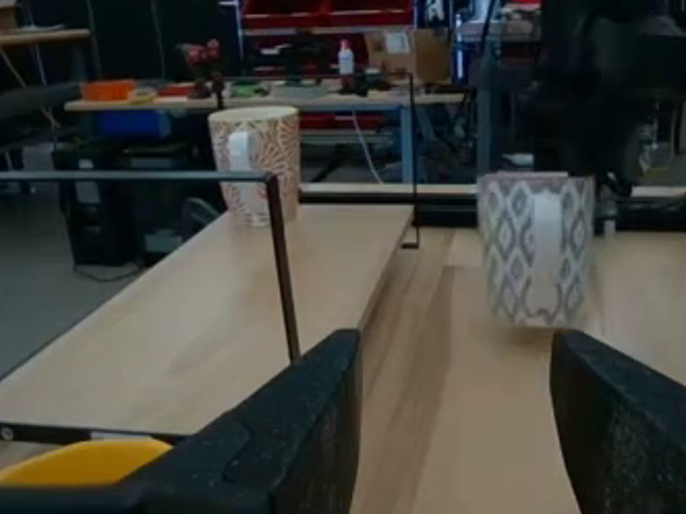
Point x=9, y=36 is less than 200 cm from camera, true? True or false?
false
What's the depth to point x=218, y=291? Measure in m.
roughly 0.522 m
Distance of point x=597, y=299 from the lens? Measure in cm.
roughly 56.2 cm
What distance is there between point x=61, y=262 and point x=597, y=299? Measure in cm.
roughly 338.5 cm
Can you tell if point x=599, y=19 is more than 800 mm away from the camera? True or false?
false
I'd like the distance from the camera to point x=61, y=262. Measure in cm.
roughly 352.8 cm
